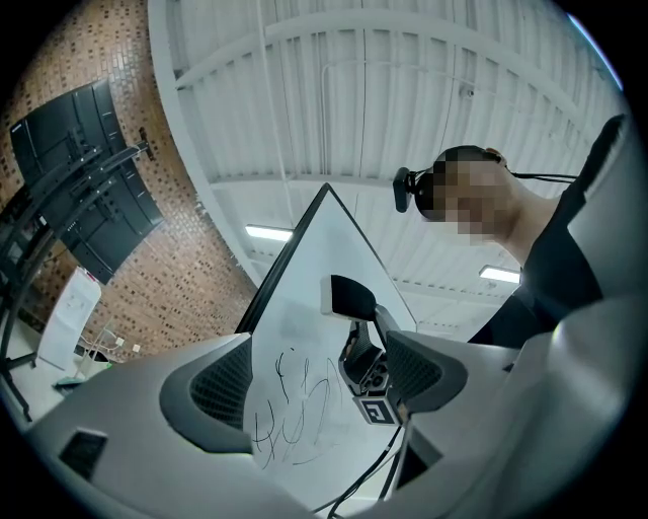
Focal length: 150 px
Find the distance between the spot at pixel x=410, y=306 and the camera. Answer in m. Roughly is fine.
Roughly 3.1 metres.
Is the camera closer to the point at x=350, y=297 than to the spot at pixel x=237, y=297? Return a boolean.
True
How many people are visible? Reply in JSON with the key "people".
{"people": 1}
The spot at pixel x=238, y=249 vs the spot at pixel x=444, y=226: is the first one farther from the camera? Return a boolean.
True
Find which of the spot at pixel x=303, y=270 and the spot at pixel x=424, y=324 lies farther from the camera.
It's the spot at pixel x=424, y=324.
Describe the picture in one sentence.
A fisheye view shows a robot's grey body and black gripper near a whiteboard with black scribbles, with a person in dark clothes wearing a head-mounted device, a brick wall and a white ceiling.
